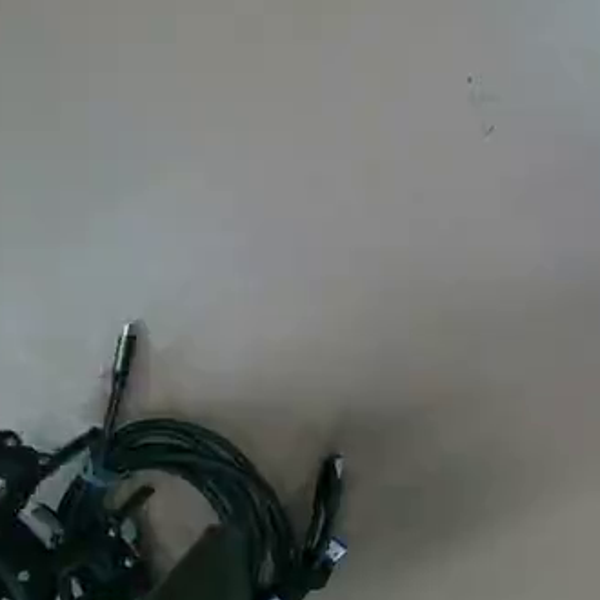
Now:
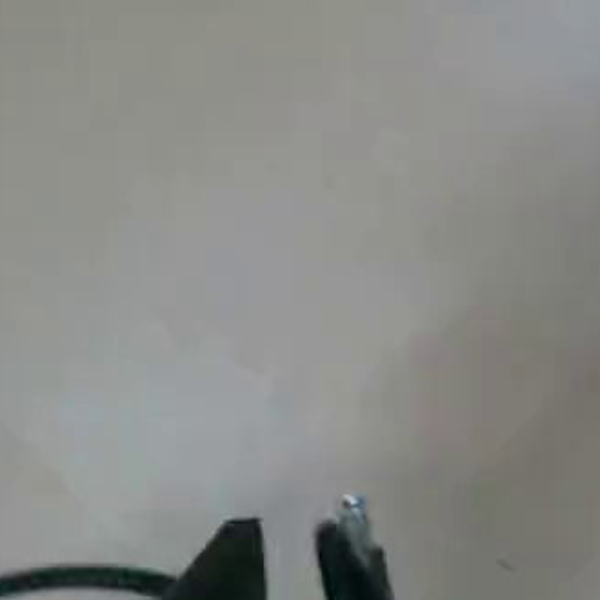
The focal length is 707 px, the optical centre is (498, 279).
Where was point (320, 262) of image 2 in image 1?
[184, 346]
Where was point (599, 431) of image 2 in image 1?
[386, 553]
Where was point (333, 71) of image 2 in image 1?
[238, 190]
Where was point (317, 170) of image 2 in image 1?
[202, 268]
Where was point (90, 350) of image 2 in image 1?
out of view
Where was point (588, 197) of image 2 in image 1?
[427, 362]
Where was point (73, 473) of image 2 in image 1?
out of view
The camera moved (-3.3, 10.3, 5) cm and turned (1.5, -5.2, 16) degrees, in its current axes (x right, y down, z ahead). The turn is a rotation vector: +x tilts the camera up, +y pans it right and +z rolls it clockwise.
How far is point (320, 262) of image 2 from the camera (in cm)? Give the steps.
Same point in image 1: (184, 346)
Lens distortion: small
Without the rotation = (184, 346) rotated by (-1.5, 5.2, -16) degrees = (288, 435)
Disparity in y = 435 - 262 = 173 px
Pixels from centre = 435 - 279 = 156 px
Depth = (focal length * move down - pixels from centre * move ahead) / disparity = (707 * 10.3 - 156 * 5) / 173 = (7282.1 - 780) / 173 = 6502.1 / 173 = 37.6 cm
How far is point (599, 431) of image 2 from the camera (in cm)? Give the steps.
Same point in image 1: (386, 553)
Lens distortion: small
Without the rotation = (386, 553) rotated by (-1.5, 5.2, -16) degrees = (532, 584)
Disparity in y = 584 - 431 = 153 px
Pixels from centre = 584 - 279 = 305 px
Depth = (focal length * move down - pixels from centre * move ahead) / disparity = (707 * 10.3 - 305 * 5) / 153 = (7282.1 - 1525) / 153 = 5757.1 / 153 = 37.6 cm
